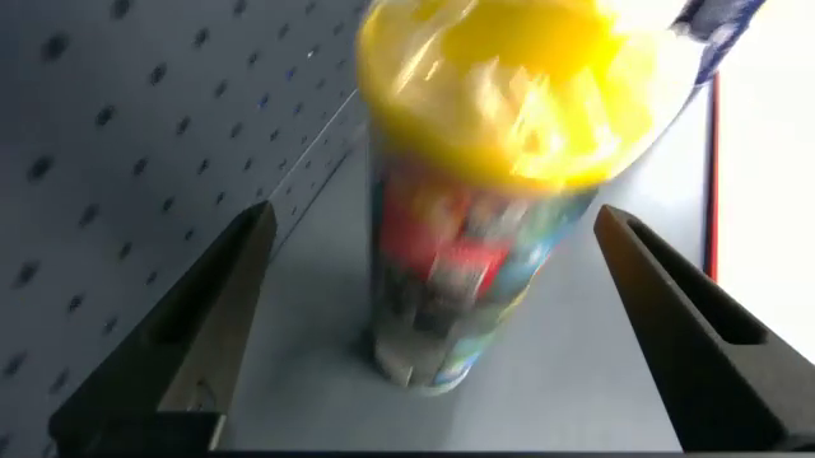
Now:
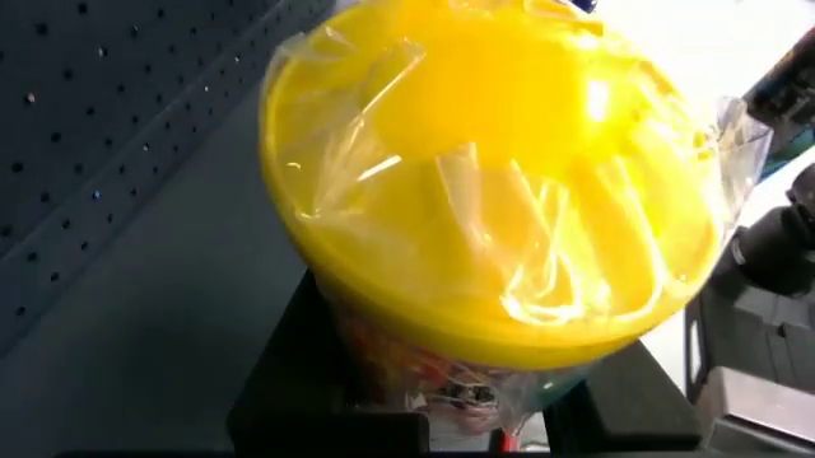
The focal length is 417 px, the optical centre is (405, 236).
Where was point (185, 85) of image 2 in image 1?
hidden
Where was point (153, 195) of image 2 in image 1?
[334, 171]
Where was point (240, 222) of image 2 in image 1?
hidden
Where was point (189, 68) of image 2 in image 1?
hidden
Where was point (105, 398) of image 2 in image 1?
[322, 356]
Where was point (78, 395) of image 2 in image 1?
[299, 351]
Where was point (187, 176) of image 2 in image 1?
[361, 154]
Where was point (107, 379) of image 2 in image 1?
[321, 339]
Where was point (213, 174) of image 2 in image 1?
hidden
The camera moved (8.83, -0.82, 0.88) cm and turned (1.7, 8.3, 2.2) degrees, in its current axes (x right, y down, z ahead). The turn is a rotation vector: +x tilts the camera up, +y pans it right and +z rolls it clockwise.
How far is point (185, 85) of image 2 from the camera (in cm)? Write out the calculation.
Same point in image 1: hidden, so can't triangulate
Depth ≈ 32.6 cm
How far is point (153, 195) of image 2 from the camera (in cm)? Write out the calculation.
Same point in image 1: (334, 171)
Lens distortion: small
Corrected for the turn = (334, 171) rotated by (-1.7, -8.3, -2.2) degrees = (268, 186)
Disparity in x = 268 - 153 = 115 px
Pixels from centre = 268 - 405 = -137 px
Depth = (focal length · move right - pixels from centre · move ahead) / disparity = (417 · 8.83 - (-137) · 0.88) / 115 = (3682.11 - (-120.56)) / 115 = 3802.67 / 115 = 33.1 cm
